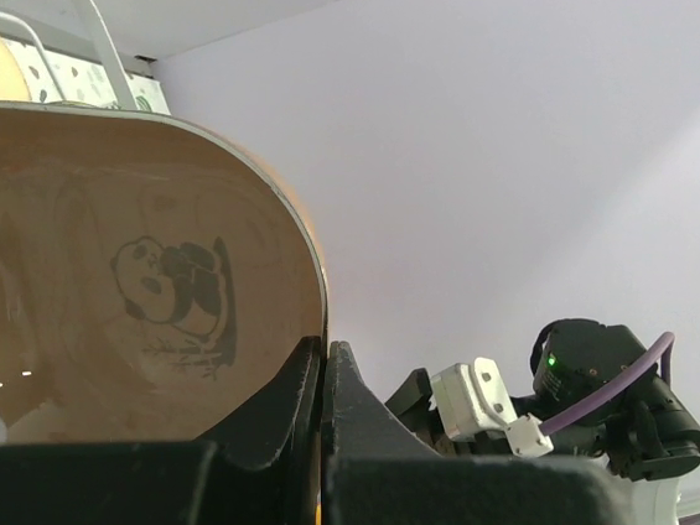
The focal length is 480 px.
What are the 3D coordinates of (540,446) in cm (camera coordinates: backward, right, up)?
(-27.4, 10.9, -10.6)

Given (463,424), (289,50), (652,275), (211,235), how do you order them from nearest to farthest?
(211,235)
(463,424)
(289,50)
(652,275)

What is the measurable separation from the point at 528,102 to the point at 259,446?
2.500ft

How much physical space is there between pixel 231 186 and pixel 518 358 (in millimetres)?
786

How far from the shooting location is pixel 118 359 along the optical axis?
0.178 m

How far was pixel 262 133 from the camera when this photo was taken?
0.748 m

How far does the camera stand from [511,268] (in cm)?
79.6

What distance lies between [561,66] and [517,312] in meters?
0.391

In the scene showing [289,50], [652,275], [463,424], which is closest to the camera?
[463,424]

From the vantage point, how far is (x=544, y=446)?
27.5 centimetres

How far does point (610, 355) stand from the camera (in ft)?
1.057

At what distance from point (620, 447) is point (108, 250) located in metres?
0.376

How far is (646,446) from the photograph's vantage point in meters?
0.347

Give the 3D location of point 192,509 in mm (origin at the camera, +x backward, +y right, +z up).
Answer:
(-33, -11, -17)

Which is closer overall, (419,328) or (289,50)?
(289,50)

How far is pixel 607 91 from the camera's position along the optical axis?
28.19 inches

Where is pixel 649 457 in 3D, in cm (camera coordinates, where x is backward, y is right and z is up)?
(-34.7, 21.9, -14.3)

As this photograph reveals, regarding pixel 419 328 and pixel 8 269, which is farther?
pixel 419 328

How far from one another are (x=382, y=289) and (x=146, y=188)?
0.669 meters

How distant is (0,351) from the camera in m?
0.163

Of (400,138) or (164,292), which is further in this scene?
(400,138)

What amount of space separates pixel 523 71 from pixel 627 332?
509 millimetres

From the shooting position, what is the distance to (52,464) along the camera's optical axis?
32 millimetres
